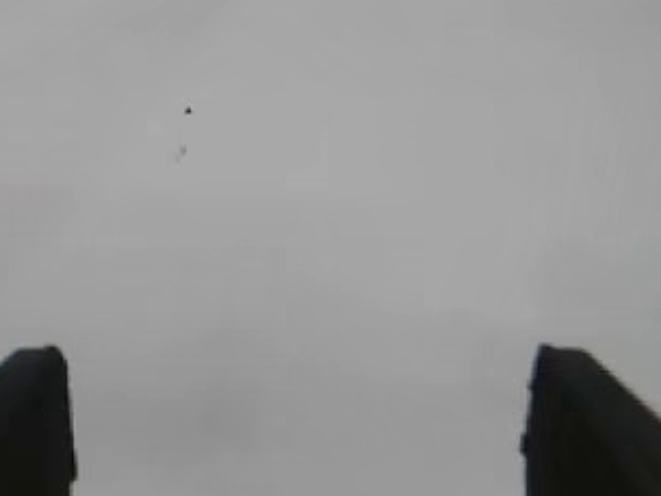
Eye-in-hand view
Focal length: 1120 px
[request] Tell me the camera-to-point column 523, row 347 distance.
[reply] 15.6 inches
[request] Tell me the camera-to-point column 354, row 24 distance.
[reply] 18.9 inches
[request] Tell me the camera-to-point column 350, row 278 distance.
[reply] 16.2 inches
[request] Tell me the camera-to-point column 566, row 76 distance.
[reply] 18.1 inches
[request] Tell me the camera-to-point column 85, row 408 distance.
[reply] 15.2 inches
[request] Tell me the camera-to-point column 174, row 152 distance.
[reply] 17.4 inches
